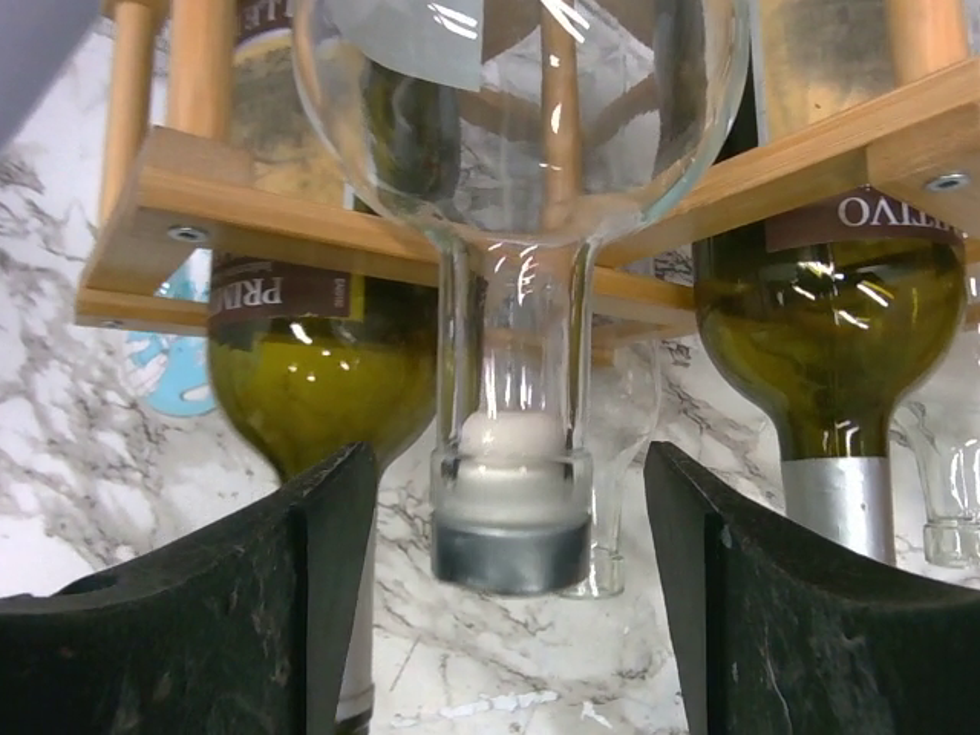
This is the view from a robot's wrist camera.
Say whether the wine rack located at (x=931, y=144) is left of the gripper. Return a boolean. False
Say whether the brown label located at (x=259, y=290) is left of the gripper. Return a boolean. True
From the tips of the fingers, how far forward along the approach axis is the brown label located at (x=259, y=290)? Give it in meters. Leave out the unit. 0.051
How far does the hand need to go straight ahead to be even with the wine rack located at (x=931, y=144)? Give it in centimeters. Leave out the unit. 2.5
